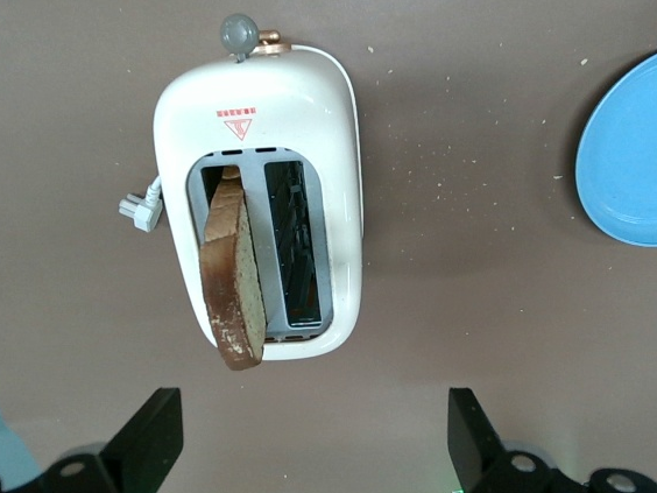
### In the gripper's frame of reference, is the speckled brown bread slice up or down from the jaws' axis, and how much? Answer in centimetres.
2.5 up

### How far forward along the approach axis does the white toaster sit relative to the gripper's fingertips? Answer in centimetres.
14.3

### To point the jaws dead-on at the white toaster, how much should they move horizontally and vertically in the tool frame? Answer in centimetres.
4.7 to the left / 7.2 up

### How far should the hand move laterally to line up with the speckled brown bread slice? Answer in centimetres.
5.1 to the left

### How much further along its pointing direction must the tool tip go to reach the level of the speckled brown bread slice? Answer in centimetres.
8.8

